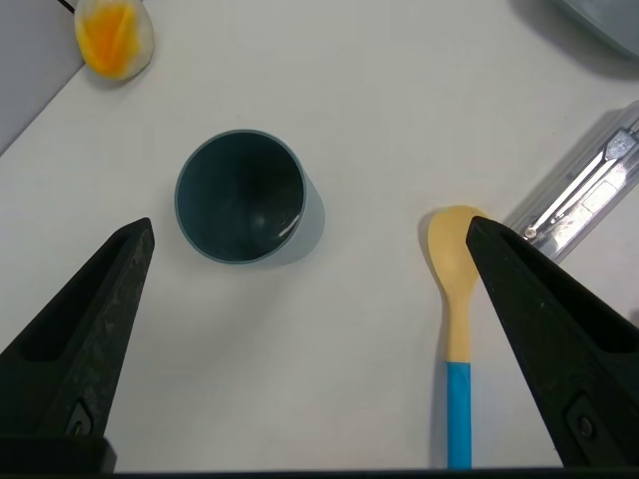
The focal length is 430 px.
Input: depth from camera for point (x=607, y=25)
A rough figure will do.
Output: About 30 centimeters from the camera.
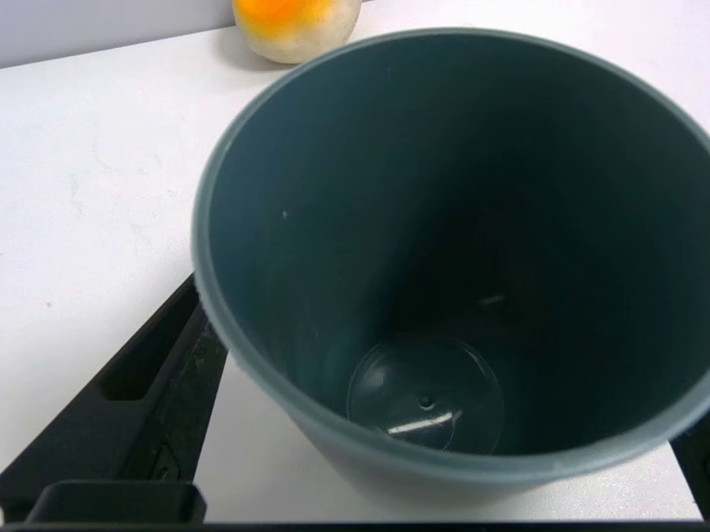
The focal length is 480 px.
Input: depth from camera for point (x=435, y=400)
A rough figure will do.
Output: About 15 centimeters from the camera.
